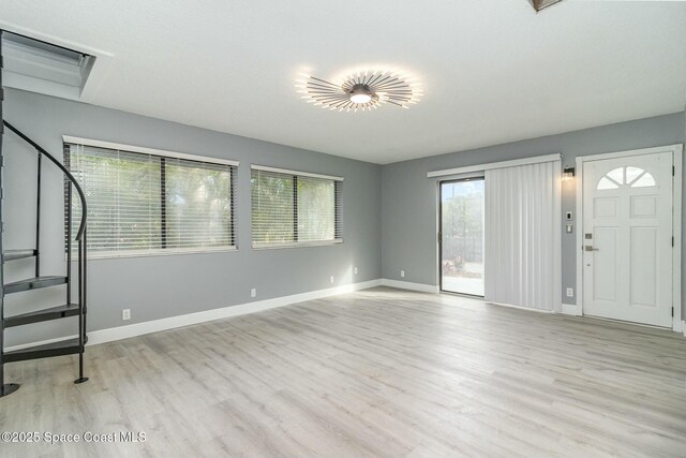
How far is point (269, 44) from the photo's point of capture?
7.83 feet

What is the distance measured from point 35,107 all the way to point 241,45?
99.6 inches

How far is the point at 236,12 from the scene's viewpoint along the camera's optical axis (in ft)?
6.70

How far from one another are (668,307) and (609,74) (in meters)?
3.08

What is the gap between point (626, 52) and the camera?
8.23 feet

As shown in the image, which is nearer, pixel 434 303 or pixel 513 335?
pixel 513 335

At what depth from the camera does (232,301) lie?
15.3 ft

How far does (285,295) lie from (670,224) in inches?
211

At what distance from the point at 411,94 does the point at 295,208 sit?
292cm

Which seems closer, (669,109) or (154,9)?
(154,9)

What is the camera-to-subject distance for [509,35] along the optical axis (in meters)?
2.29

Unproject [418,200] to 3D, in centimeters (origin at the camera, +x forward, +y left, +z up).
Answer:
(641, -153, 59)

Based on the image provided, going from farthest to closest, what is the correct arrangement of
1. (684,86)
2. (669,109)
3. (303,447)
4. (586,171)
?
(586,171) → (669,109) → (684,86) → (303,447)

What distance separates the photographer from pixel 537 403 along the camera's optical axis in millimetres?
2312

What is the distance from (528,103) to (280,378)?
385 cm

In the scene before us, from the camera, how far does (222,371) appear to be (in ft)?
9.39

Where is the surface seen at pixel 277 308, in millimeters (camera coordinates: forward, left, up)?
(5098, 1061, -1276)

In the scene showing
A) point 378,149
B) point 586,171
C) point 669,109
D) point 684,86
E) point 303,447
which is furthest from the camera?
point 378,149

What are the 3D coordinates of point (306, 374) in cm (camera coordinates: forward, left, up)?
(280, 33, -129)

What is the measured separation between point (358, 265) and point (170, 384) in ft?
14.3

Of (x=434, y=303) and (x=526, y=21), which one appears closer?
(x=526, y=21)

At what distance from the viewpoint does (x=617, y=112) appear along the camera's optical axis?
387 cm

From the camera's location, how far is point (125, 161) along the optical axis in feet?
12.4
